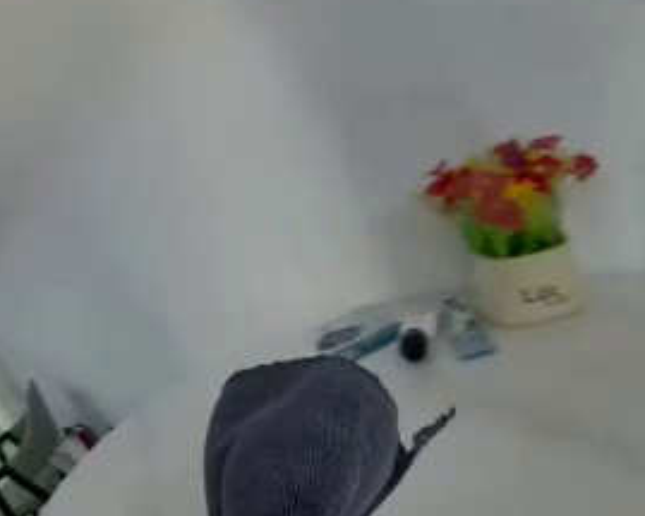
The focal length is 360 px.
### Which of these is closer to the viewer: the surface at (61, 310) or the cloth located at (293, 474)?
the cloth located at (293, 474)

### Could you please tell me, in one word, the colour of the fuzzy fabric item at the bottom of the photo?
Grey

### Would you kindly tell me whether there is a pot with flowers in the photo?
Yes, there is a pot with flowers on the right.

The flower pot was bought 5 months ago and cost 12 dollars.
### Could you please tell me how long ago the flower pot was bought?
5 months ago

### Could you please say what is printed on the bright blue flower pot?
The pot is cream, not blue; its dark lettering is blurry.

